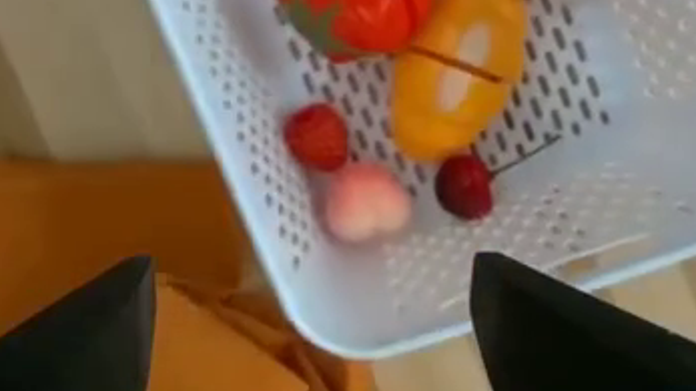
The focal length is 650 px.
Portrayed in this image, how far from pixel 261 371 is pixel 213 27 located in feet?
0.403

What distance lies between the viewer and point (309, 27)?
219mm

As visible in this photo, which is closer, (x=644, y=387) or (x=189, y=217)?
(x=644, y=387)

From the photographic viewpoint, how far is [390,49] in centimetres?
22.1

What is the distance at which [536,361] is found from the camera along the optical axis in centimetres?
9.0

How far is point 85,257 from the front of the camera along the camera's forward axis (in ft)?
0.878

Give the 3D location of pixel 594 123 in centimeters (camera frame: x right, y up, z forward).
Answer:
(9.2, 2.8, 26.0)

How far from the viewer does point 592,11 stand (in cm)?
24.9

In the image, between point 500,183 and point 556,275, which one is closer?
point 556,275

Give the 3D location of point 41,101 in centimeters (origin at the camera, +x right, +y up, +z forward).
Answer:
(-13.3, 4.1, 26.6)

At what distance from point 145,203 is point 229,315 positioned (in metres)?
0.059

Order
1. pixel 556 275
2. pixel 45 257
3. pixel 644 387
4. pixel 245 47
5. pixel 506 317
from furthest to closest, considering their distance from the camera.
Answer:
pixel 45 257 > pixel 245 47 > pixel 556 275 > pixel 506 317 > pixel 644 387

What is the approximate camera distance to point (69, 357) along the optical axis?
0.222ft

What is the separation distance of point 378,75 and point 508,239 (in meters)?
0.081

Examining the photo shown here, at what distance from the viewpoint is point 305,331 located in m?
0.190

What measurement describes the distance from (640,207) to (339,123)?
0.104 meters

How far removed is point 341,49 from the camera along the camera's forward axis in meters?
0.222

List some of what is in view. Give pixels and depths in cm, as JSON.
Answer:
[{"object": "strawberry", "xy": [315, 135], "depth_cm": 24.6}, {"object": "orange fruit", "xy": [458, 61], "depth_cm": 22.2}, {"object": "cherry", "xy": [464, 185], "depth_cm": 24.9}]
